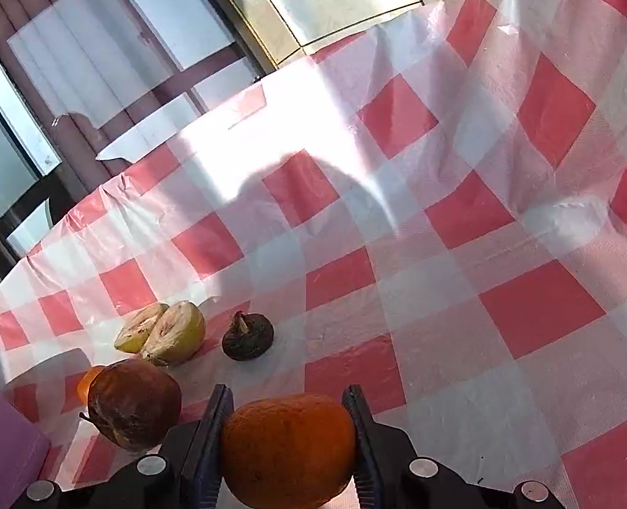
What is the distance between the camera and point x=545, y=137, in inches? Answer: about 7.8 in
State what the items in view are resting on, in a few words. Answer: a tablecloth
Length of the straight line joining point x=545, y=137 and point x=387, y=456, in inches? Answer: about 8.6 in
What's the camera depth reading for the mandarin at pixel x=289, y=454, in inches? Answer: about 3.2 in
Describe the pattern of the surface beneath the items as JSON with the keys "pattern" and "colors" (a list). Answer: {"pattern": "checkered", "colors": ["red", "white"]}
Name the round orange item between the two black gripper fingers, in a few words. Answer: an orange citrus fruit, like a mandarin
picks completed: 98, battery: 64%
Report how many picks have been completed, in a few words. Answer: 98 picks
I need to know: is point x=478, y=481 over 9.9 in from the camera? Answer: nope
